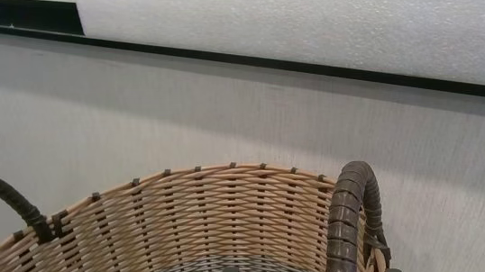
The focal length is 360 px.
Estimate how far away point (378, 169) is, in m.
0.464
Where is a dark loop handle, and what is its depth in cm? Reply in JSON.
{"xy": [341, 268], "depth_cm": 13.5}
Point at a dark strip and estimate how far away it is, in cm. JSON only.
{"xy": [42, 15], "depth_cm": 56.5}
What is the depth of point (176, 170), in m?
0.390
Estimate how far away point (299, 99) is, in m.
0.463
